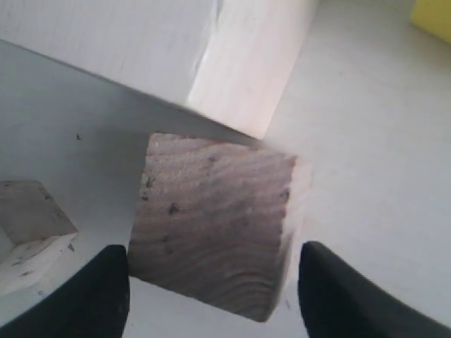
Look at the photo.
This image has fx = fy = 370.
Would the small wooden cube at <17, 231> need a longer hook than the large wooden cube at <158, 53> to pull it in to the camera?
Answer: yes
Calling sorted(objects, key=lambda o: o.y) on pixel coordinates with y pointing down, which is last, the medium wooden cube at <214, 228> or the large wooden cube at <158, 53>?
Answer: the medium wooden cube
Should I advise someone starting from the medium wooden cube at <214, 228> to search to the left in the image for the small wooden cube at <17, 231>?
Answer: yes
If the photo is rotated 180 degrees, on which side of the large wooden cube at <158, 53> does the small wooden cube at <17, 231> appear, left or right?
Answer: right
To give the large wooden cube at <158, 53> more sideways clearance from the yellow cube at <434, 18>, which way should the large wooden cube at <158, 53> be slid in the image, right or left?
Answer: left
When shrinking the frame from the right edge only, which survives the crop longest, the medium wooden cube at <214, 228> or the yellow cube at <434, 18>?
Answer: the medium wooden cube
